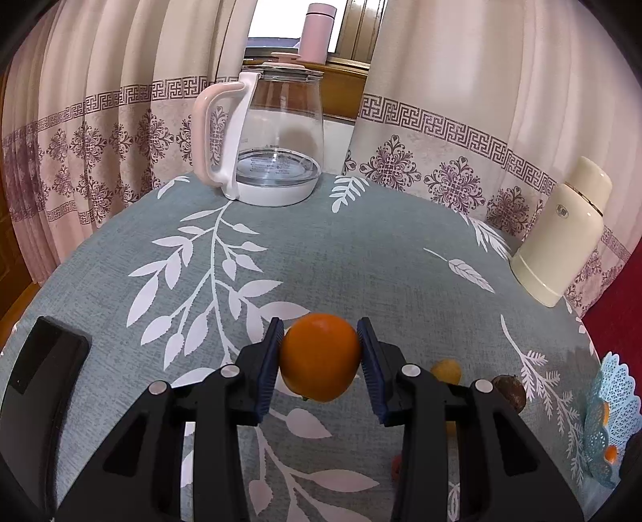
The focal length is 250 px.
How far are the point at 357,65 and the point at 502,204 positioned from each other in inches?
19.20

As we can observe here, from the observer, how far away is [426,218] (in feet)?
1.223

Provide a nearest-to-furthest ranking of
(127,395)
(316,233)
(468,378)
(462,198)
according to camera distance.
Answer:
(127,395) → (468,378) → (316,233) → (462,198)

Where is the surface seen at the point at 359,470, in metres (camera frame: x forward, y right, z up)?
(0.107, 0.024, -0.123)

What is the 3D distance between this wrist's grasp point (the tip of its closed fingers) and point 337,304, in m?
0.080

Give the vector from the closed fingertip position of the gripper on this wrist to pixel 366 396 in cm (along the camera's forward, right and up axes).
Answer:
(1.9, 3.3, -5.6)

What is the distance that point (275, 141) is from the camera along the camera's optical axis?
0.941ft

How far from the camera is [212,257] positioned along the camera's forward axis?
21.8 cm

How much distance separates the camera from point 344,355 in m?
0.099

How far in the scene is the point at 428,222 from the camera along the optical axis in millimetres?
361

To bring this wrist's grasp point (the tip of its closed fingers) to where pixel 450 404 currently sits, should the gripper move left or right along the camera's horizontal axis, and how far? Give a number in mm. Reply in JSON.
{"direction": "right", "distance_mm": 44}

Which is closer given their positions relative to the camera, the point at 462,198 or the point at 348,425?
the point at 348,425

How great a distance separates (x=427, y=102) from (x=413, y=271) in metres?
0.357

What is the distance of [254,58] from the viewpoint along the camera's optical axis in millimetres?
448

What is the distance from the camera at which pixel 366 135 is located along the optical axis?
40.6cm

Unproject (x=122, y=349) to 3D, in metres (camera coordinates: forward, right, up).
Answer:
(0.127, -0.140, -0.062)

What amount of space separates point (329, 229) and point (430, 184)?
1.043 ft

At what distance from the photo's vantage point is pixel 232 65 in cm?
37.2

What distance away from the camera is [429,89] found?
1.158 ft

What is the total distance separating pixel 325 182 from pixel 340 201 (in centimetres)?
6.6

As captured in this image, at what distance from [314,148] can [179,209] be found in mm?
204

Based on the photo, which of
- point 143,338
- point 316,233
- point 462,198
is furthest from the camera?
point 462,198

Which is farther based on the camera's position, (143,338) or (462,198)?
(462,198)

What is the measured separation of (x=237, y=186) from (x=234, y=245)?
10.5 centimetres

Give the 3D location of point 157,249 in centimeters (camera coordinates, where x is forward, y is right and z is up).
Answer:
(20.7, -15.9, 1.4)

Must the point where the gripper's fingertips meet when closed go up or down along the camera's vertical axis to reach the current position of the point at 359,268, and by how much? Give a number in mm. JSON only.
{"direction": "up", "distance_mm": 30}

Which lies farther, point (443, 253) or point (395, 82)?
point (395, 82)
